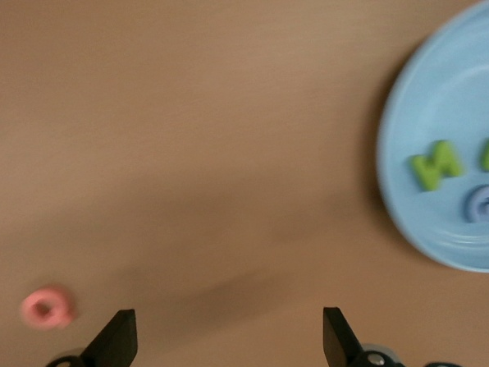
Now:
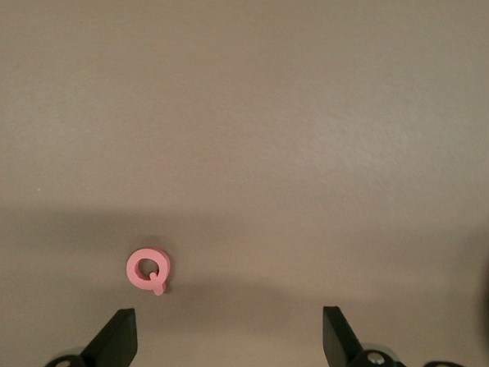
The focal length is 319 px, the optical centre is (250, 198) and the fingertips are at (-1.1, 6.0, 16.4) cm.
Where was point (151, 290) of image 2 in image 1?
[53, 327]
